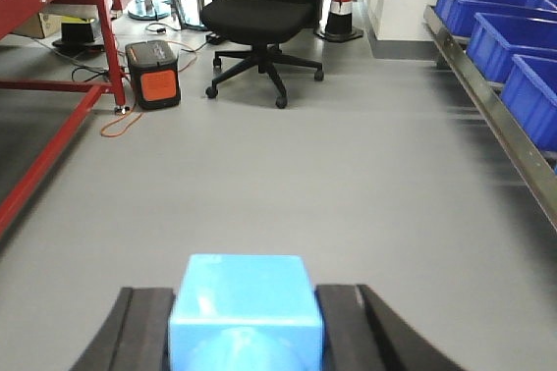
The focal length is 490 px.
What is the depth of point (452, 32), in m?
2.165
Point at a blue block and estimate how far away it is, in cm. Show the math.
Location: (246, 324)
Edges: (169, 345), (322, 349)
Apparent span = sqrt((322 - 169)^2 + (349 - 345)^2) = 153 px
Actual span ≈ 3.0 cm
Distance = focal length * actual span / apparent span = 490 * 3.0 / 153 = 9.6 cm
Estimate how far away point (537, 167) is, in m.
1.427
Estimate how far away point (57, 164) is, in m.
2.068
